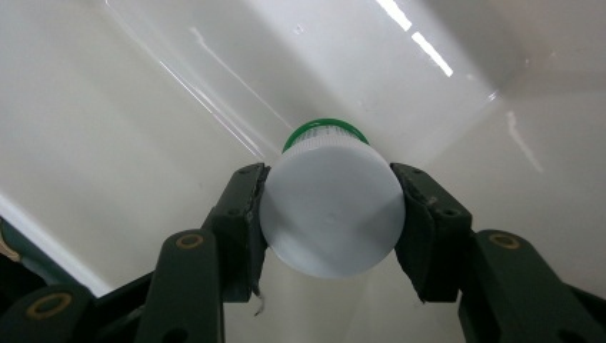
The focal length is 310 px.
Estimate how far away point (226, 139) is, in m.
0.20
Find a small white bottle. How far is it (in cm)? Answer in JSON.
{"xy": [330, 210], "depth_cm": 8.6}
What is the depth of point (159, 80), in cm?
19.2
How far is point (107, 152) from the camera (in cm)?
12.8
